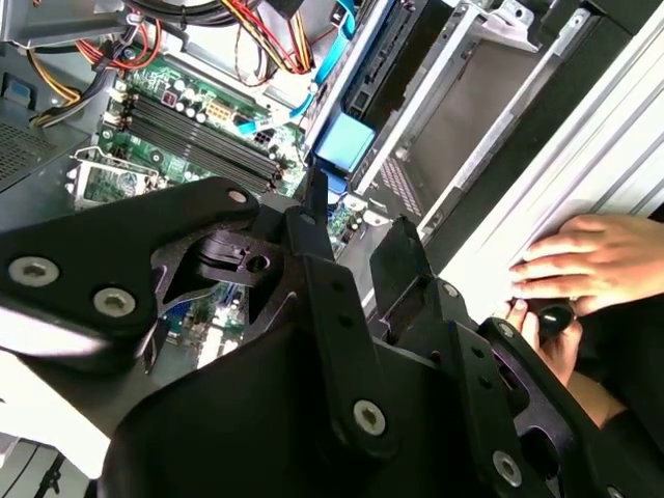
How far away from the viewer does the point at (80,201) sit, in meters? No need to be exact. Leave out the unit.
0.36
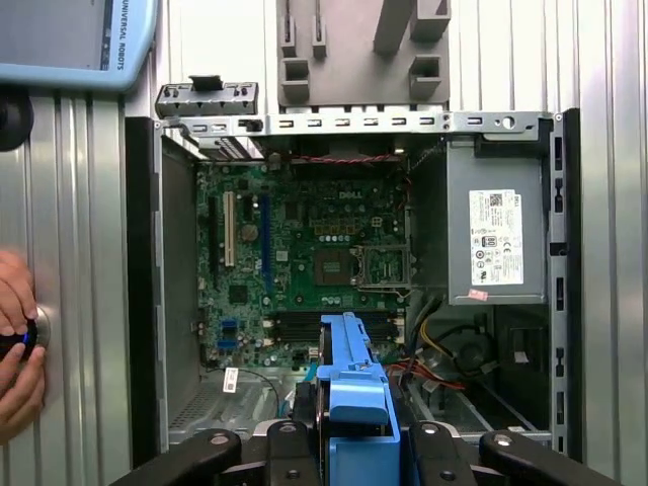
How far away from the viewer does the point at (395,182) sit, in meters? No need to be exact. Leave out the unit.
0.47
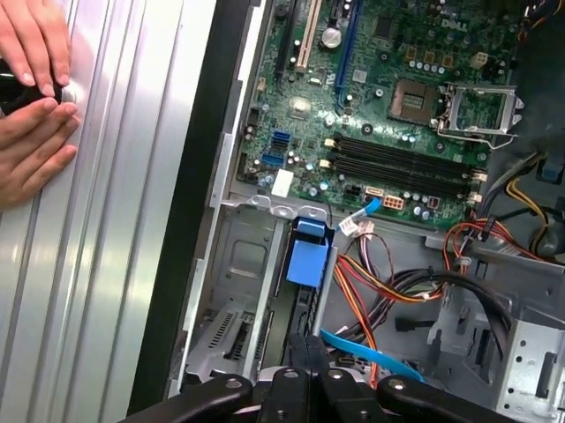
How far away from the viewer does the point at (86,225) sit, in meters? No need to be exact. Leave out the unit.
0.38
